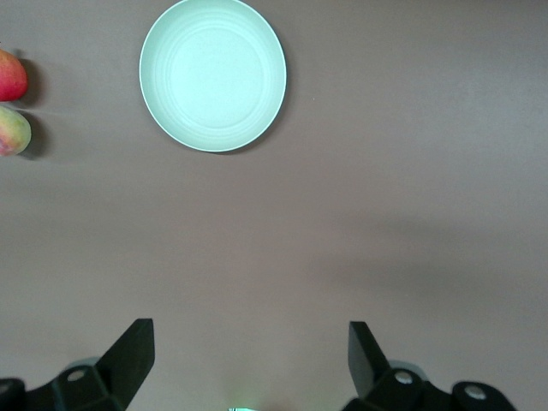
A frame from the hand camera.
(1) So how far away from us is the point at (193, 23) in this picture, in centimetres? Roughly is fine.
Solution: ~50 cm
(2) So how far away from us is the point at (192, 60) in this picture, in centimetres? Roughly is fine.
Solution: ~52 cm
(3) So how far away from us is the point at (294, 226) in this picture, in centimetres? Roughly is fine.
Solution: ~57 cm
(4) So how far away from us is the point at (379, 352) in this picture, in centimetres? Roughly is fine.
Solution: ~12 cm
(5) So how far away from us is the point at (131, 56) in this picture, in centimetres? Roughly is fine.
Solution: ~53 cm
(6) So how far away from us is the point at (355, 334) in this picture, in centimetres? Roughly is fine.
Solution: ~13 cm
